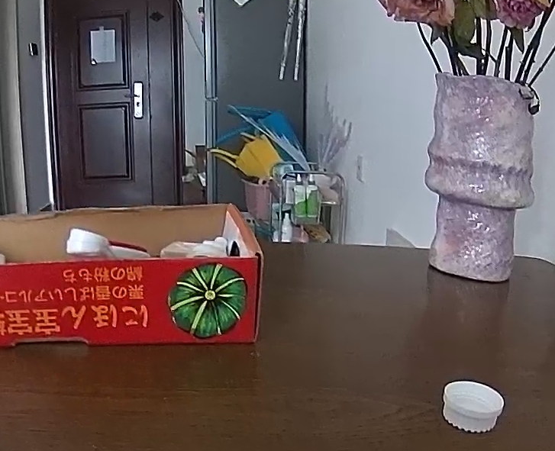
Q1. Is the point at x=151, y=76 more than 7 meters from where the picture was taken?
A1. nope

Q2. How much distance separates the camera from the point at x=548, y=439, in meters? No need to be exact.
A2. The depth is 0.3 meters.

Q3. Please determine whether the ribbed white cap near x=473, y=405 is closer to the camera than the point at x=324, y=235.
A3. yep

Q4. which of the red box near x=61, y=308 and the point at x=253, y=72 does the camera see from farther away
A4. The point at x=253, y=72, it's more distant.

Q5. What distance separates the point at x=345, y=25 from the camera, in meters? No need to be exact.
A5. The depth is 2.2 meters.

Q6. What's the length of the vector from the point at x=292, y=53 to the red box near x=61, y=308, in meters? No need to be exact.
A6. ~2.9 meters

